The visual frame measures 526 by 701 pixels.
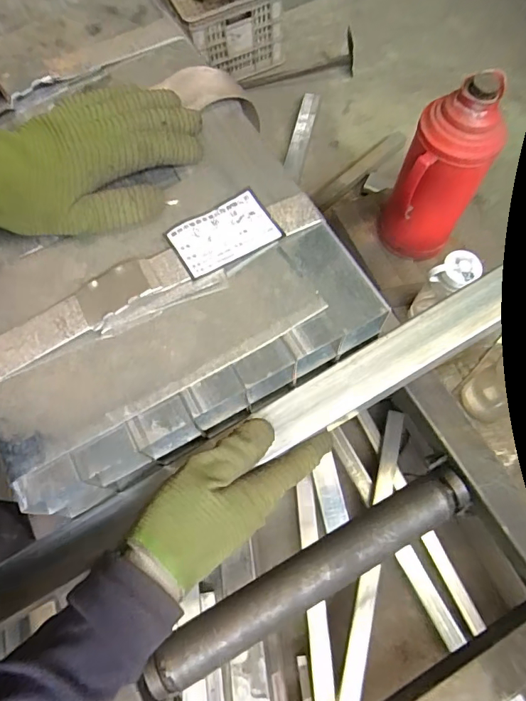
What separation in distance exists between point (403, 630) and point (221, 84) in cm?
114.4

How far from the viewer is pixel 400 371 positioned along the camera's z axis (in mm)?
374

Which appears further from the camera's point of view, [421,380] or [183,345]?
[421,380]

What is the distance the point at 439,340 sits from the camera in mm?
374

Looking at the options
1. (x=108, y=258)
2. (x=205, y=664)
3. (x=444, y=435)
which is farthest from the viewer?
(x=444, y=435)

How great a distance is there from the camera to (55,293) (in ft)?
1.146

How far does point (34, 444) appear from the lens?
30.5cm

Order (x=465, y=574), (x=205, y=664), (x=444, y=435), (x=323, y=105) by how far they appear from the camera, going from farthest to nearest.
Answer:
(x=323, y=105)
(x=465, y=574)
(x=444, y=435)
(x=205, y=664)

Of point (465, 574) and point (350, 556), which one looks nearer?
point (350, 556)

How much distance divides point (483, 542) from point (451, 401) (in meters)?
0.688

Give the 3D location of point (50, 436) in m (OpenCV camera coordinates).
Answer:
(-0.139, 0.057, 0.307)

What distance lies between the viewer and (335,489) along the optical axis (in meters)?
1.149

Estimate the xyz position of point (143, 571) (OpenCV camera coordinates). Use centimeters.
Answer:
(-7.5, 14.0, 29.5)

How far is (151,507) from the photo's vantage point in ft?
1.041

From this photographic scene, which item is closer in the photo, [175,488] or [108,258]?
[175,488]

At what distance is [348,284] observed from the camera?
345 millimetres

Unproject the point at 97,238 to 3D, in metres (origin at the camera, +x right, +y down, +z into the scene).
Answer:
(-0.129, -0.087, 0.364)

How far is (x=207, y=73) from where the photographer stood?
410mm

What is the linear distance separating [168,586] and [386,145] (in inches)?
61.98

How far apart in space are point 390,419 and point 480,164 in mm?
610

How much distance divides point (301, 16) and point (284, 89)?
1.307ft

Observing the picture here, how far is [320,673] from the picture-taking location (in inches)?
39.53

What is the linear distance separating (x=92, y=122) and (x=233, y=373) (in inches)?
8.81
